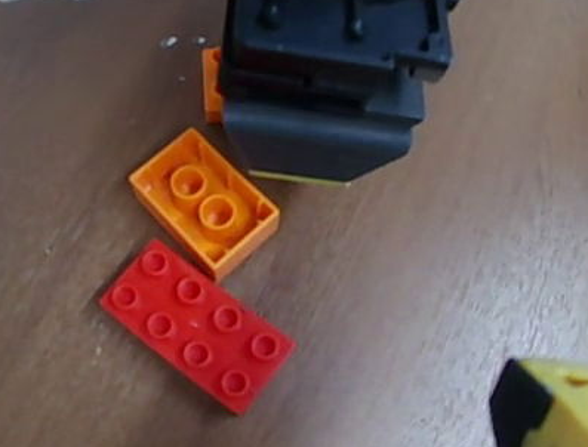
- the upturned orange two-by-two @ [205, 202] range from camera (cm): 22.5
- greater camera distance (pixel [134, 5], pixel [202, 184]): pixel [134, 5]
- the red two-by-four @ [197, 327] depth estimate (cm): 21.1
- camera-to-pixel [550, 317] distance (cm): 24.0
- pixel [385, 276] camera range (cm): 24.2
